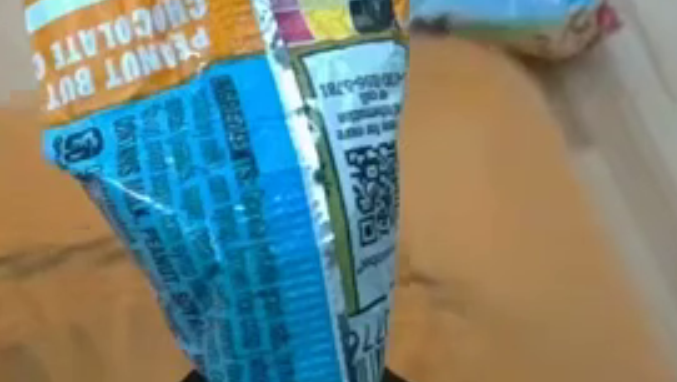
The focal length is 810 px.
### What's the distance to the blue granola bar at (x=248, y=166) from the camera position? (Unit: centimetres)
7.7 centimetres.

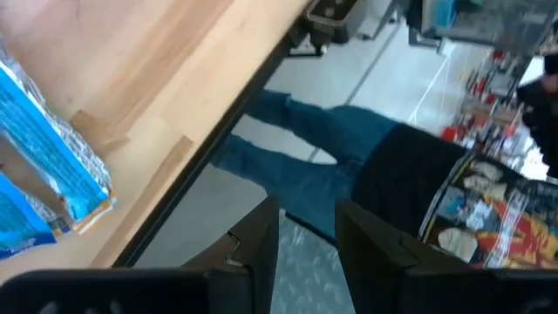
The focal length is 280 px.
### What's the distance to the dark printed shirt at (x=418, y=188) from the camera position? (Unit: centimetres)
57.9 centimetres.

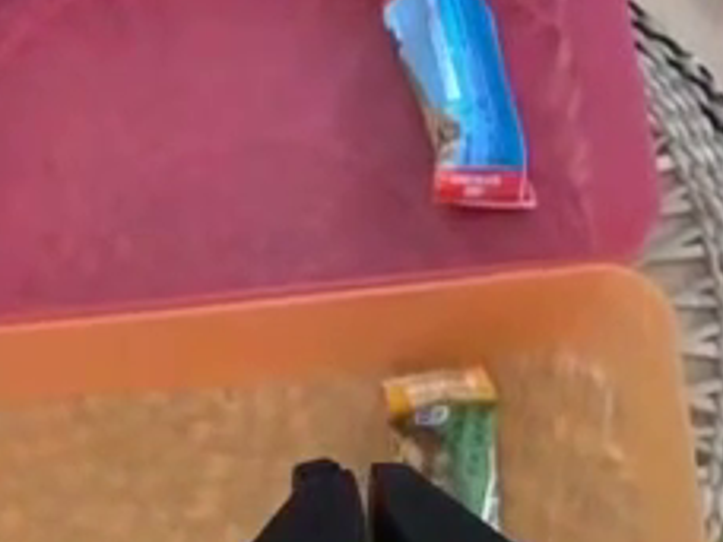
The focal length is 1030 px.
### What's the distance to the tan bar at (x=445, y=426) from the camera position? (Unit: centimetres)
32.1 centimetres.

